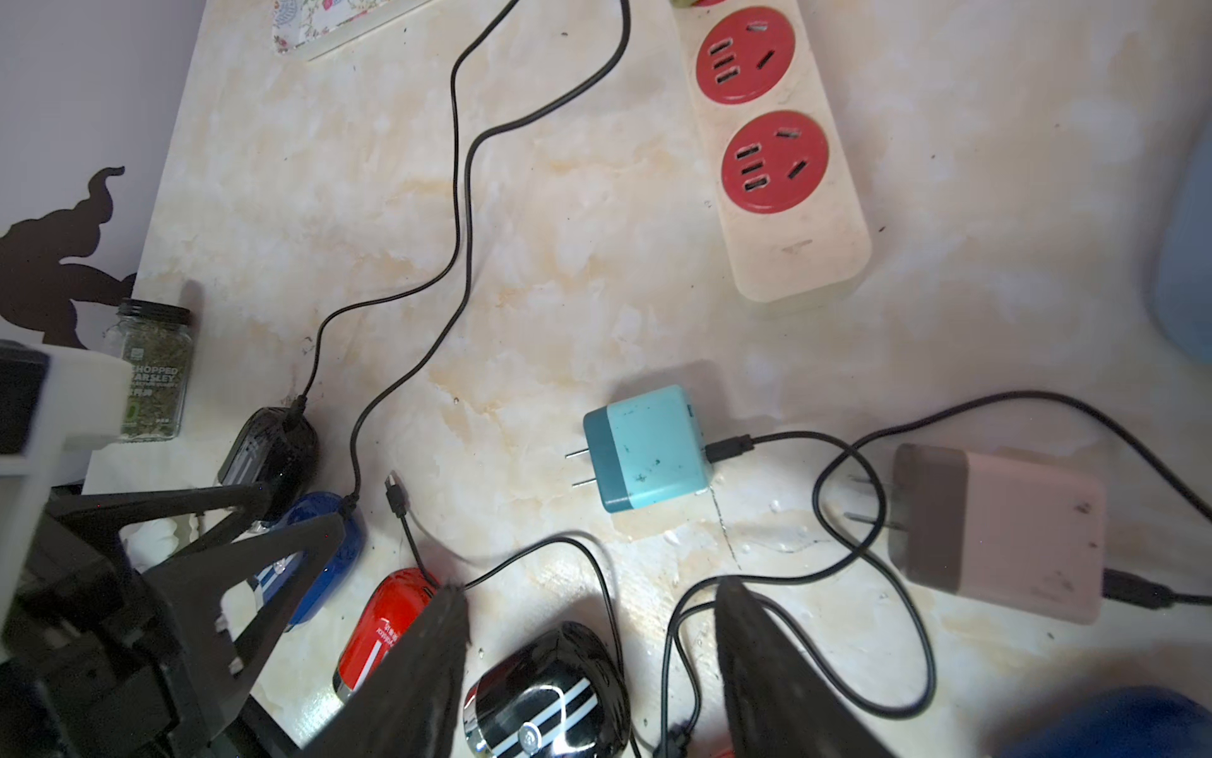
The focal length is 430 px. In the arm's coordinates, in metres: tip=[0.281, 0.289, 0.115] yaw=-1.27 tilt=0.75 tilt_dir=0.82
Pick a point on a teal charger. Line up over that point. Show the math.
Teal charger: at (646, 445)
Where the gripper would land: (691, 528)
Gap right in the image ≈ -0.012 m
Gap up in the image ≈ 0.033 m
Image right, in the arm's axes = (cos(yaw), sin(yaw)) = (cos(-1.27), sin(-1.27)) = (0.296, -0.955)
Image up, in the arm's axes = (-sin(yaw), cos(yaw)) = (0.955, 0.296)
Move = gap right × image right + gap up × image up = -0.012 × (0.296, -0.955) + 0.033 × (0.955, 0.296) = (0.028, 0.021) m
Goal = tip + move = (0.281, 0.289) + (0.028, 0.021) = (0.309, 0.310) m
Length of the move = √(0.028² + 0.021²) = 0.035 m
Lined up before the move (within 0.02 m)? 0.035 ≥ 0.02, so no
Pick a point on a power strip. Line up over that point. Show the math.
Power strip: at (774, 150)
Where the gripper would land: (691, 528)
Gap right in the image ≈ 0.044 m
Gap up in the image ≈ 0.137 m
Image right, in the arm's axes = (cos(yaw), sin(yaw)) = (cos(-1.27), sin(-1.27)) = (0.296, -0.955)
Image up, in the arm's axes = (-sin(yaw), cos(yaw)) = (0.955, 0.296)
Move = gap right × image right + gap up × image up = 0.044 × (0.296, -0.955) + 0.137 × (0.955, 0.296) = (0.144, -0.001) m
Goal = tip + move = (0.281, 0.289) + (0.144, -0.001) = (0.425, 0.288) m
Length of the move = √(0.144² + (-0.001)²) = 0.144 m
Lined up before the move (within 0.02 m)? 0.144 ≥ 0.02, so no
